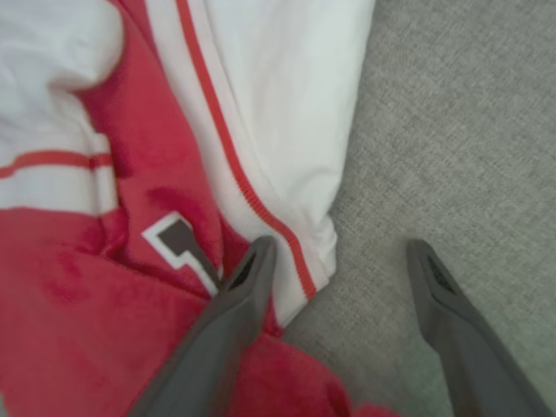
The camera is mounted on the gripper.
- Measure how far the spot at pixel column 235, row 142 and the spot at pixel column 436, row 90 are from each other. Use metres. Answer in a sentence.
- The spot at pixel column 235, row 142 and the spot at pixel column 436, row 90 sit about 0.061 metres from each other.
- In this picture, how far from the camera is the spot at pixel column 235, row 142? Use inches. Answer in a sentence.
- In this image, the depth of the spot at pixel column 235, row 142 is roughly 3.8 inches.
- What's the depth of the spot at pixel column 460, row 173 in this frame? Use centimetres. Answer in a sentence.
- Relative to the camera, the spot at pixel column 460, row 173 sits at a depth of 9.0 centimetres.
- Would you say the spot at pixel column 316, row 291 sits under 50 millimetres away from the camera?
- no
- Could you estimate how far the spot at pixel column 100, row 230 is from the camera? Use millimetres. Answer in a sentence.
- The spot at pixel column 100, row 230 lies at roughly 88 millimetres from the camera.
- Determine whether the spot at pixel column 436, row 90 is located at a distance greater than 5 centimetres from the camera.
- yes
